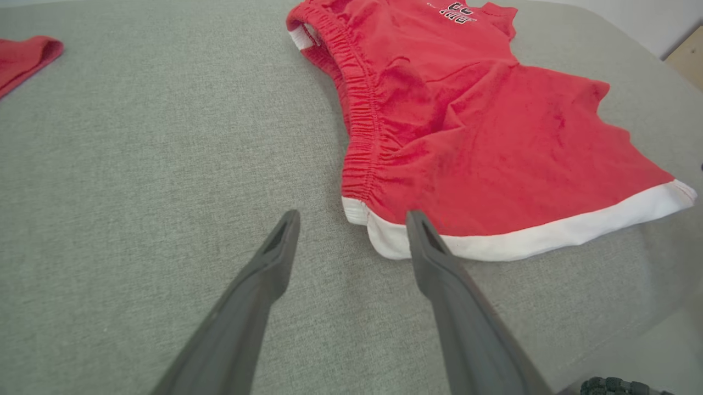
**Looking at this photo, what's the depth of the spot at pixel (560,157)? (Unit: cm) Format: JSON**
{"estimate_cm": 20.9}

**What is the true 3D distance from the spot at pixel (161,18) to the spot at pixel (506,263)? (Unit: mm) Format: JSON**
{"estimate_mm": 351}

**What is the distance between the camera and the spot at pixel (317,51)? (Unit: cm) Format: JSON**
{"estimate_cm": 21.5}

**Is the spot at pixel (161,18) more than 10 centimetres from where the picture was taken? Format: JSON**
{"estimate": true}

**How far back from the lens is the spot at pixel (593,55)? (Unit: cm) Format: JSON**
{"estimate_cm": 33.4}

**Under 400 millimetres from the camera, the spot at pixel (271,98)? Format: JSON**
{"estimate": true}

